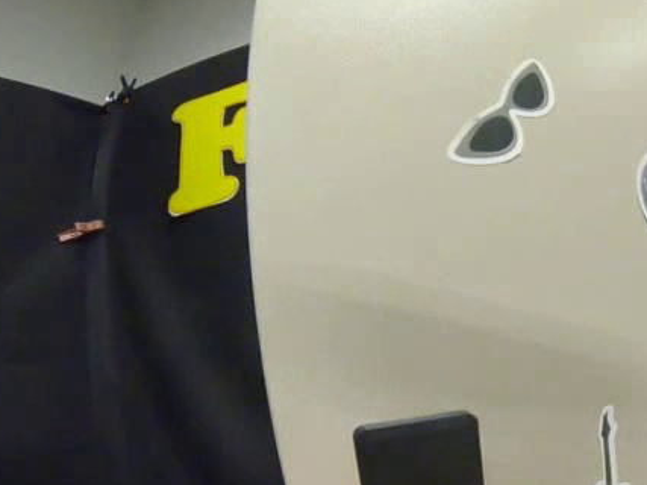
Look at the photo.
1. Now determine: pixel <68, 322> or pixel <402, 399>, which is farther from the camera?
Pixel <68, 322>
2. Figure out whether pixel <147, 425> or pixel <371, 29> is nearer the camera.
Pixel <371, 29>
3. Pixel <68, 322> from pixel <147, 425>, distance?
Approximately 0.171m
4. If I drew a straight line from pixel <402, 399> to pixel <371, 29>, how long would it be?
Approximately 0.136m
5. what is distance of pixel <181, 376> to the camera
Approximately 0.537m
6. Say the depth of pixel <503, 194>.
Approximately 0.135m
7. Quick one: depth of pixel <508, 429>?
Approximately 0.118m
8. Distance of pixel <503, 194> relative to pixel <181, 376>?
Approximately 0.495m
